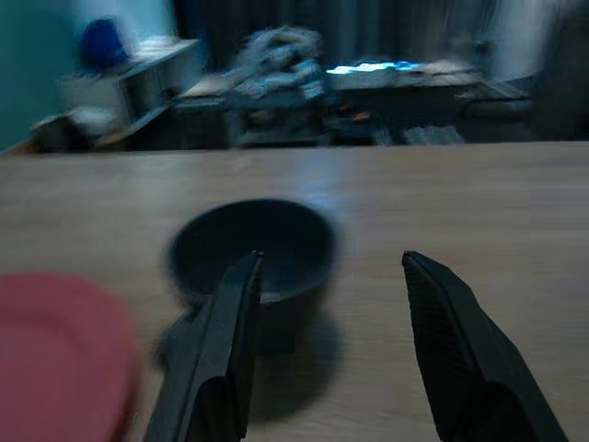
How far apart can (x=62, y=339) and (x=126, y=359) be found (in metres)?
0.052

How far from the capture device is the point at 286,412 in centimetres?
18.3

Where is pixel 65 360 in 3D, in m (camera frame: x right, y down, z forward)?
(-0.122, 0.078, 0.206)

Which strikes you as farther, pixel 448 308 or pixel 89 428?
pixel 89 428

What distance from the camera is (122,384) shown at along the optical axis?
18.3 cm

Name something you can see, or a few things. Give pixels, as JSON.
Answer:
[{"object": "cup", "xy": [253, 250]}]

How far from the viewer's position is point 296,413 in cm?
18.2

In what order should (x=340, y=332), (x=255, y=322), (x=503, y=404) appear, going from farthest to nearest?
(x=340, y=332)
(x=255, y=322)
(x=503, y=404)

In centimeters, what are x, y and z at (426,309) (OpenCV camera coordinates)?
(3.2, 2.2, 8.9)

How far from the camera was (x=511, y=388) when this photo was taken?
0.211ft

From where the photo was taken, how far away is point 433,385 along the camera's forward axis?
3.30 inches

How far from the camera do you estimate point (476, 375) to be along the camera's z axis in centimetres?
6.7

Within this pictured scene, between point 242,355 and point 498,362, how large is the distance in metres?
0.047

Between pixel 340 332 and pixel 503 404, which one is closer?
pixel 503 404

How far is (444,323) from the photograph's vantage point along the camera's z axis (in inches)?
3.13

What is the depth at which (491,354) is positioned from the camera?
0.070 meters

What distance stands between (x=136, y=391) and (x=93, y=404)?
22mm

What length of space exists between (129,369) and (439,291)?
0.168 meters
